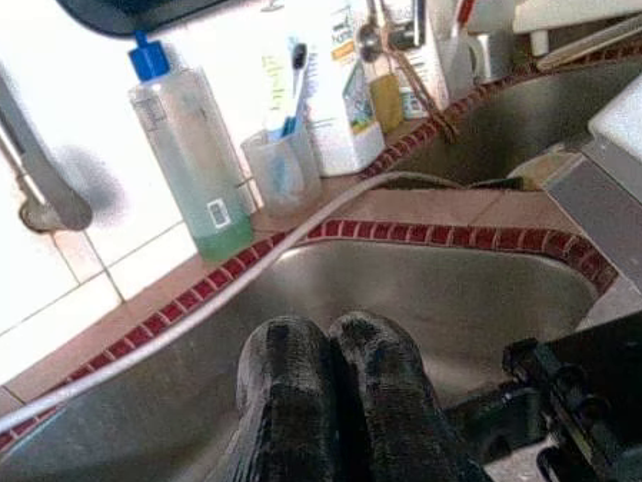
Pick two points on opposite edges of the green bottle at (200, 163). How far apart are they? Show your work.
Actual size ≈ 20.0 cm
Opposite edges: (146, 43), (239, 249)
Size in the image = √((239 − 146)² + (249 − 43)²) = 226 px
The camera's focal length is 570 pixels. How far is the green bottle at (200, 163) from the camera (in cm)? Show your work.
Depth = focal length × actual size / size in the image = 570 × 20.0 / 226 = 50.4 cm
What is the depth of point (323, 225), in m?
0.565
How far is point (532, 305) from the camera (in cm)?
43.7
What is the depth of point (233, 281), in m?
0.536
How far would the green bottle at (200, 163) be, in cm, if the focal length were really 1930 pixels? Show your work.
Depth = focal length × actual size / size in the image = 1930 × 20.0 / 226 = 170.8 cm
